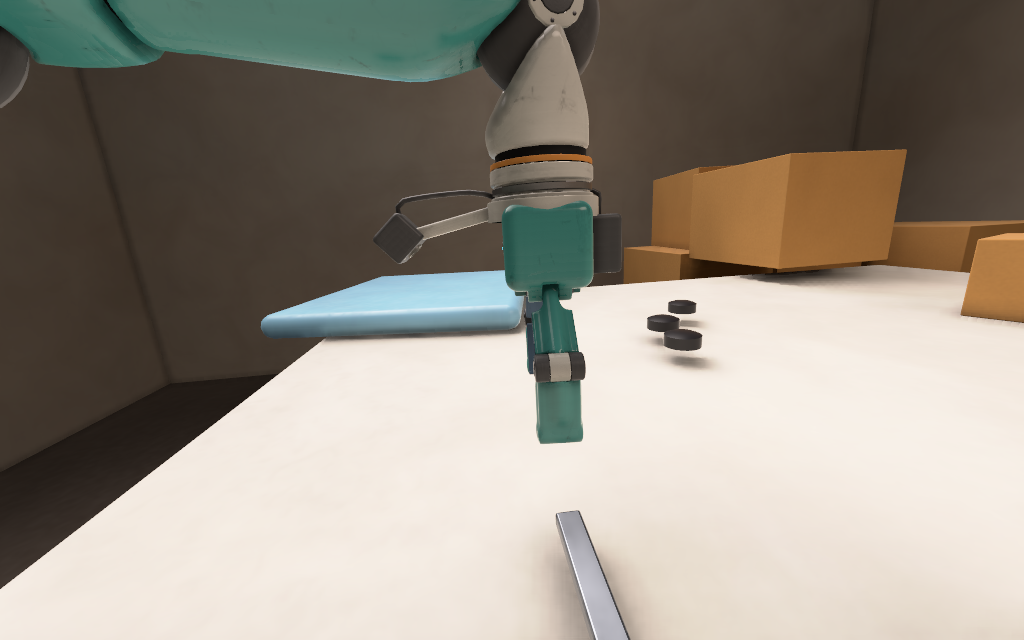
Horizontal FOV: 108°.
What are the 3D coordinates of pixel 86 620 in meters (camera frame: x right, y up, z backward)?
(-0.267, -0.188, -0.238)

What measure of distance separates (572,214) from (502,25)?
0.10 m

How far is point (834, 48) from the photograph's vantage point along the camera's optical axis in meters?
2.74

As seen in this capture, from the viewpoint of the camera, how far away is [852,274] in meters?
1.28

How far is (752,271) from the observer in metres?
1.65

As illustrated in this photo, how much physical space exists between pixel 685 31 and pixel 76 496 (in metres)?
4.16

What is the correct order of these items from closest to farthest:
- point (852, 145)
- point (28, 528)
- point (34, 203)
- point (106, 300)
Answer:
point (28, 528) < point (34, 203) < point (106, 300) < point (852, 145)

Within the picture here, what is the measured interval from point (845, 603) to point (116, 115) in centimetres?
368.7

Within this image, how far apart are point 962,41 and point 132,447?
5.14 metres

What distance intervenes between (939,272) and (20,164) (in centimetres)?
401.7

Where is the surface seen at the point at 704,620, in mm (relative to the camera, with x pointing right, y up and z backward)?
(110, -172, -216)

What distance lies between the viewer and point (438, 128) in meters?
2.57

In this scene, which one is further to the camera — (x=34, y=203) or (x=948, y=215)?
(x=948, y=215)

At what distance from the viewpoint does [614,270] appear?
236 mm

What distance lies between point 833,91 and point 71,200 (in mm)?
5062

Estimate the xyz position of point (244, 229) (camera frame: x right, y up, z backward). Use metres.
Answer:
(-1.822, 0.617, -2.581)

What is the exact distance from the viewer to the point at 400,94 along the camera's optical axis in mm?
2497

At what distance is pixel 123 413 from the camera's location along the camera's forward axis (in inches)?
90.91

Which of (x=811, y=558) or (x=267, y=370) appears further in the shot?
(x=267, y=370)

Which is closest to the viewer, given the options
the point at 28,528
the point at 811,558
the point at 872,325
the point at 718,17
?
the point at 811,558

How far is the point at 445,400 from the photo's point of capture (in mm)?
514

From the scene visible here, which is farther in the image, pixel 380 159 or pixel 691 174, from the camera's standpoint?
pixel 380 159

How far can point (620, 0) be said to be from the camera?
2.51 m
